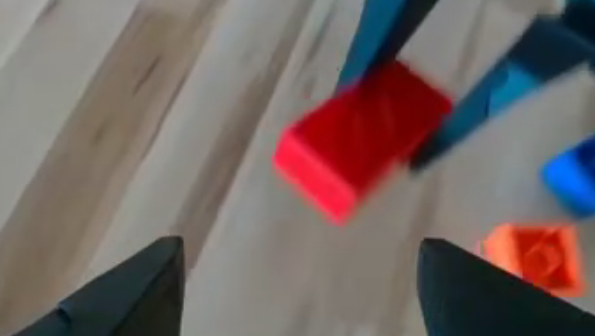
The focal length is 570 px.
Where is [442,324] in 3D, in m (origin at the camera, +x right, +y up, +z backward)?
(0.024, -0.026, -0.097)

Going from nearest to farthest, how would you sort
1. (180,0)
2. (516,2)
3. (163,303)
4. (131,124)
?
(163,303) < (131,124) < (180,0) < (516,2)

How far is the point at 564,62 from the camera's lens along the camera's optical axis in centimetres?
19.0

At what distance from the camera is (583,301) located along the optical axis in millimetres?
288

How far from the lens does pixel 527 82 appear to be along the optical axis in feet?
0.648

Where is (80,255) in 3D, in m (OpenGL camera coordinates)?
(-0.101, -0.040, -0.258)

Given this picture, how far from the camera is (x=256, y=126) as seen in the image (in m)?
0.294

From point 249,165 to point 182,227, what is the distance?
4.6 centimetres

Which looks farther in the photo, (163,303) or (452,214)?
(452,214)

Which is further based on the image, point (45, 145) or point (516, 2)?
point (516, 2)

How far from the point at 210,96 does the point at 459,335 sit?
0.226 m

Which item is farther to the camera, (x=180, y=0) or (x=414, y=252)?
(x=180, y=0)

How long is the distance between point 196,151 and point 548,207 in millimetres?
183

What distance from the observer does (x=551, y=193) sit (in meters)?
0.307

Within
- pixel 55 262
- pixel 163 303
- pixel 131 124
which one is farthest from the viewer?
pixel 131 124

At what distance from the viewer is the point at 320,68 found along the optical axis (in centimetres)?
31.2

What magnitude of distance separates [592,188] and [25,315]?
272 mm

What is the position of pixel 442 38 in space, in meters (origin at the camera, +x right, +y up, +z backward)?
(0.082, 0.074, -0.332)

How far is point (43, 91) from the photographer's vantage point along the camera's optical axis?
11.11 inches

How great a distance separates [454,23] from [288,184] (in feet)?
0.466

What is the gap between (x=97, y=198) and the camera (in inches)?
10.54

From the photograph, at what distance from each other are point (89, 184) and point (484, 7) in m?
0.246

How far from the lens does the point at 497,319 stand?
0.264ft
